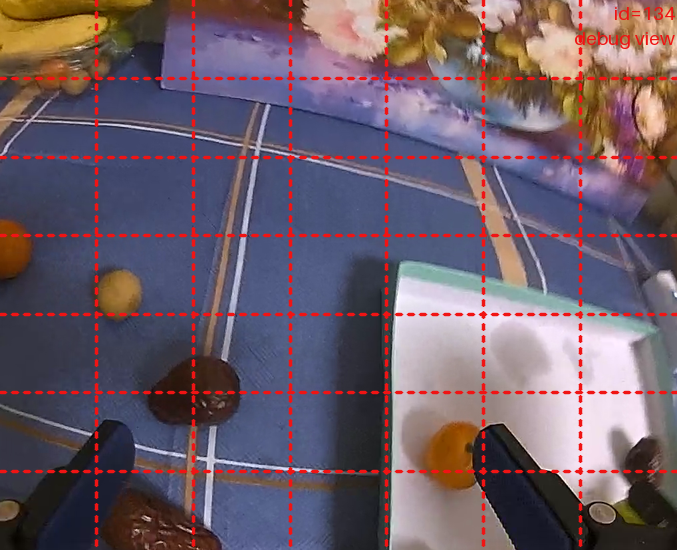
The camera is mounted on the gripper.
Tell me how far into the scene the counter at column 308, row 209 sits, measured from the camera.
Depth: 27.6 cm.
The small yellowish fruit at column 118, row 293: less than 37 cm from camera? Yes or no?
Yes.
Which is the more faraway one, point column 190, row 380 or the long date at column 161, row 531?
Point column 190, row 380 is farther.
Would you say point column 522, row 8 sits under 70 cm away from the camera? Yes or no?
Yes.
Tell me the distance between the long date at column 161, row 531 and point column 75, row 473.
Somewhere around 8.8 cm.
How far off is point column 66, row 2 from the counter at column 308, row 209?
Estimated: 29.3 cm.
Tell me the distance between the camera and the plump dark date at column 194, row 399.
The camera is 16.5 cm from the plump dark date at column 194, row 399.
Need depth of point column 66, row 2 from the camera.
That's 23.8 cm.
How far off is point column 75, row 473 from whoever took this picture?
I'd estimate 6.6 cm.
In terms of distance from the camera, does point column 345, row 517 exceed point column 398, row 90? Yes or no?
No.
